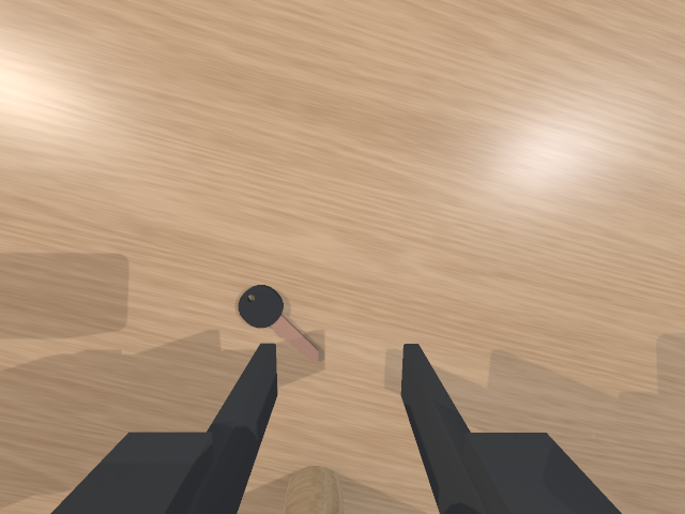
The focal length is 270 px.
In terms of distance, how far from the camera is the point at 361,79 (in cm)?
12.5

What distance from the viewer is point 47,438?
0.492ft

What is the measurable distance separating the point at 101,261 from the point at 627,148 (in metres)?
0.269

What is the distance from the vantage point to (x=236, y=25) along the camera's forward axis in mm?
121

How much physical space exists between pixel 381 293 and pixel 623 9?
0.173 m

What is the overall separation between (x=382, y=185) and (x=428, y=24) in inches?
2.92

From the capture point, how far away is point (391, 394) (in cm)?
15.1

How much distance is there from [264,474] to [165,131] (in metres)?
0.193

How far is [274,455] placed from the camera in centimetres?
15.5

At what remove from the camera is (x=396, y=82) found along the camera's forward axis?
126 mm

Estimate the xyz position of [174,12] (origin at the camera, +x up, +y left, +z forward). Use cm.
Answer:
(10.8, 7.4, 11.9)

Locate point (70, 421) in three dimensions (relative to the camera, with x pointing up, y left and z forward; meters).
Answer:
(-0.091, 0.151, 0.149)

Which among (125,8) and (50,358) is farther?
(50,358)

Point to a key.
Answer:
[273,317]

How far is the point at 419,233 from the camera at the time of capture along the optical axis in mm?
137

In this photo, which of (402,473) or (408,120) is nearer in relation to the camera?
(408,120)

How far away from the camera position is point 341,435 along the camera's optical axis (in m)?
0.154
